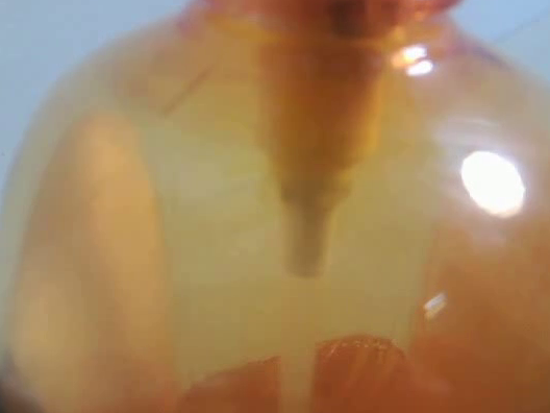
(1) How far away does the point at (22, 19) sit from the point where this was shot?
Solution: 330 millimetres
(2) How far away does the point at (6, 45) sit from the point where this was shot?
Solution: 338 millimetres
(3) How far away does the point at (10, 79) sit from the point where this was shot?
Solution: 352 millimetres
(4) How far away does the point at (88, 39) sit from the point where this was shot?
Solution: 348 millimetres
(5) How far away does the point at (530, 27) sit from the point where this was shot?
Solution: 424 millimetres
